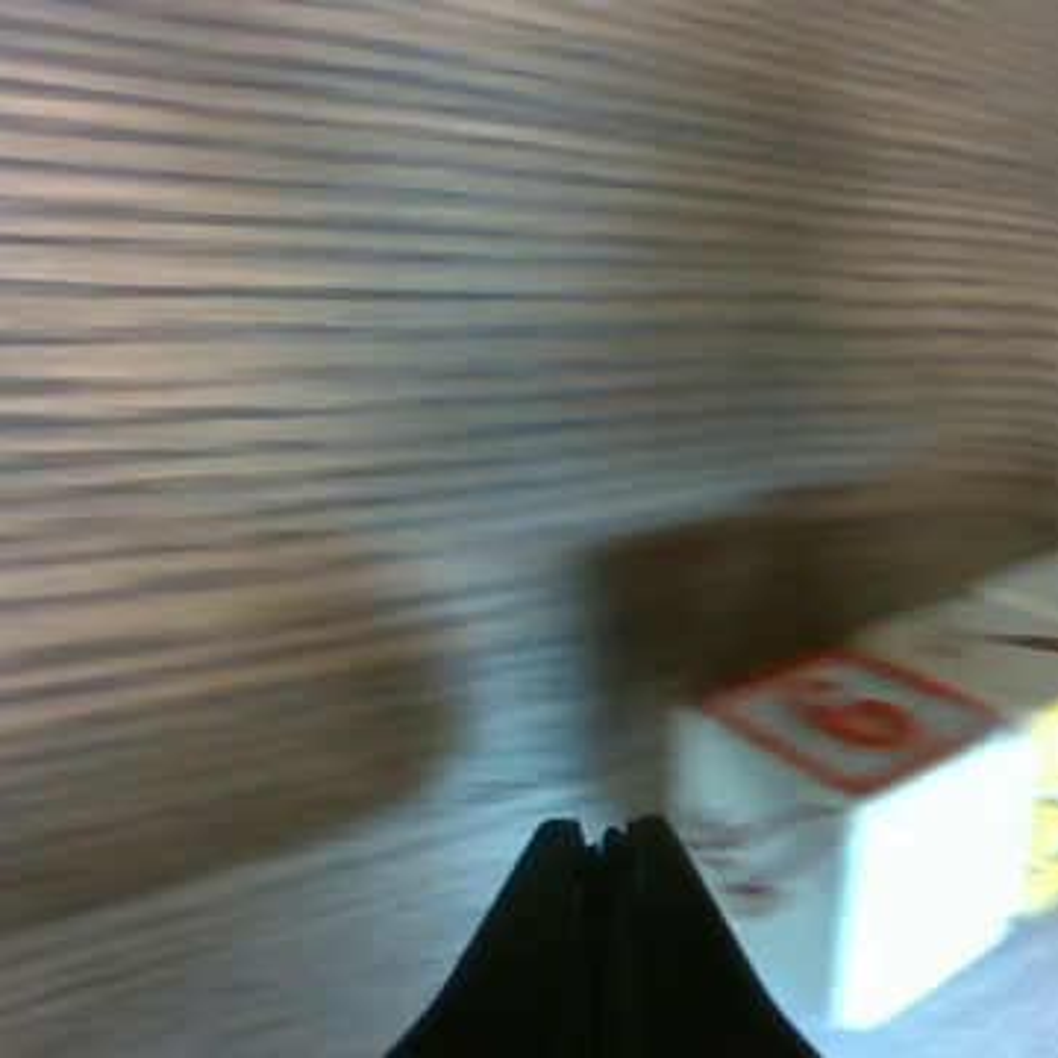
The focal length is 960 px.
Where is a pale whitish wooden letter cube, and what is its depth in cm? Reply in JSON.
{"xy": [853, 777], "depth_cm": 10.1}
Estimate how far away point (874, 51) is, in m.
0.11
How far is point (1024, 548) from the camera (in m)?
0.16
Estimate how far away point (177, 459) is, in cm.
8.0
